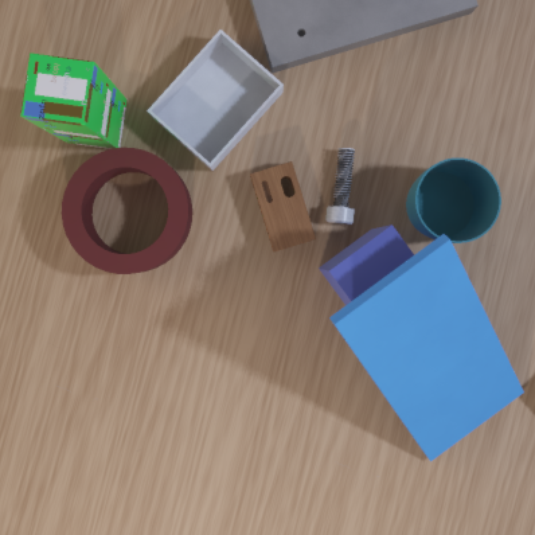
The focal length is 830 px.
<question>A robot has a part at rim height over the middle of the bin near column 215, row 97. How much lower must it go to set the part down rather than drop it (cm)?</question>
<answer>3.4cm</answer>
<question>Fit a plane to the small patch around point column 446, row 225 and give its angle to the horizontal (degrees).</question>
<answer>0°</answer>
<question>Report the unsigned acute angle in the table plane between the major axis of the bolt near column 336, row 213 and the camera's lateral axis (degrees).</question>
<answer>84°</answer>
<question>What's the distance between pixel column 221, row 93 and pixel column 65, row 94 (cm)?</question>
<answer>19.0cm</answer>
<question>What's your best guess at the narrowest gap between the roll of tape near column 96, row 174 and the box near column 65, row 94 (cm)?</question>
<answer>0.5cm</answer>
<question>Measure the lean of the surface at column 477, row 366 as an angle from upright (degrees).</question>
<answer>48°</answer>
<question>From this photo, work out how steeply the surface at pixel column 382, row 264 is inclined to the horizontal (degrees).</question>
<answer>0°</answer>
